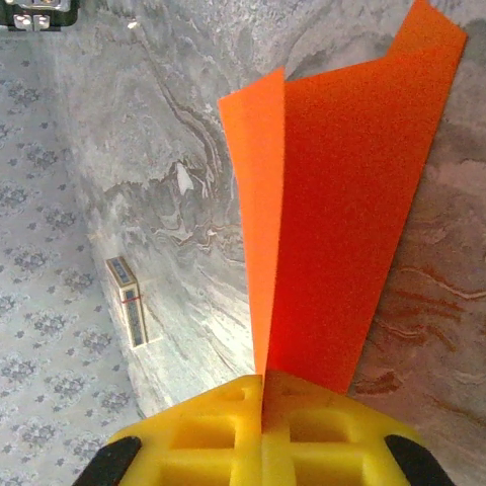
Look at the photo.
Aligning the TCP with the orange paper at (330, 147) requires a shift to the right.
To bring the jaws onto the orange paper vertically in the wrist view, the gripper should travel 5 cm up.
The approach-axis offset between the TCP and the orange paper is 3 cm.
